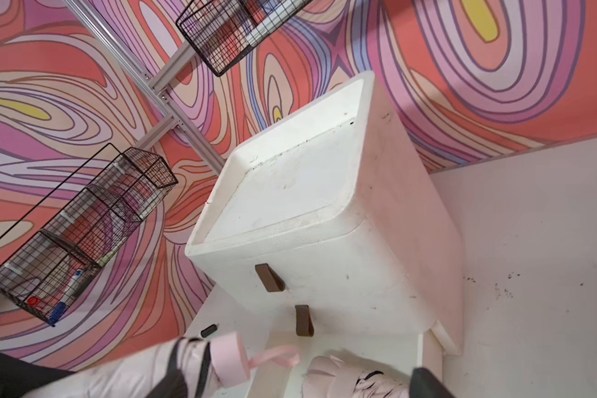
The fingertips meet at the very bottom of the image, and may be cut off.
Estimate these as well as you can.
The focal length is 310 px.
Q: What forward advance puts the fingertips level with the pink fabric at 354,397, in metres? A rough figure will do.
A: approx. 0.17 metres
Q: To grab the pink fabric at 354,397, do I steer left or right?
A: right
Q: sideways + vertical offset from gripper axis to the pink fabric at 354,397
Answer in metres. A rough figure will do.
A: right: 0.06 metres, then down: 0.26 metres
